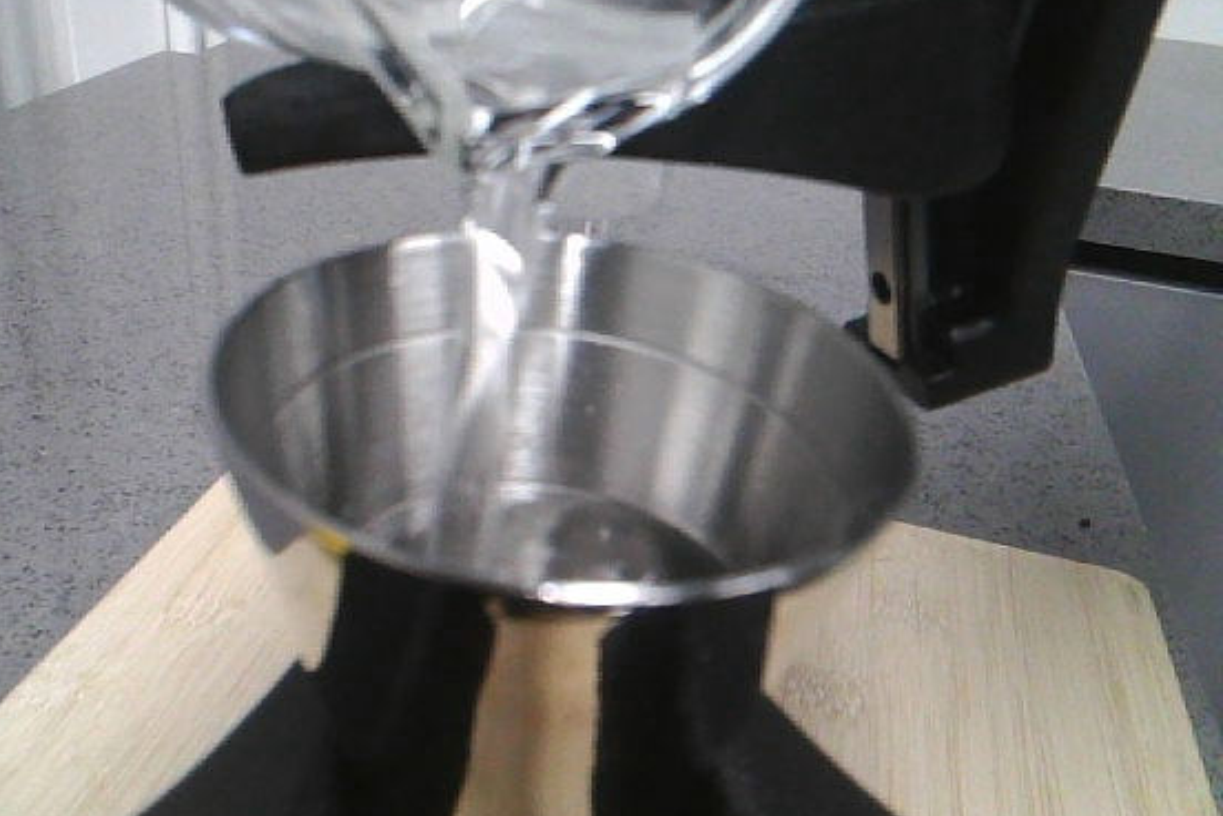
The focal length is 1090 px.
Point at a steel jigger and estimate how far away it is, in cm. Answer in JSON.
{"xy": [537, 681], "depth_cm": 5.9}
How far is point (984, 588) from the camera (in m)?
0.323
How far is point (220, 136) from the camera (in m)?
0.688
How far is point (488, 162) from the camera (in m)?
0.092
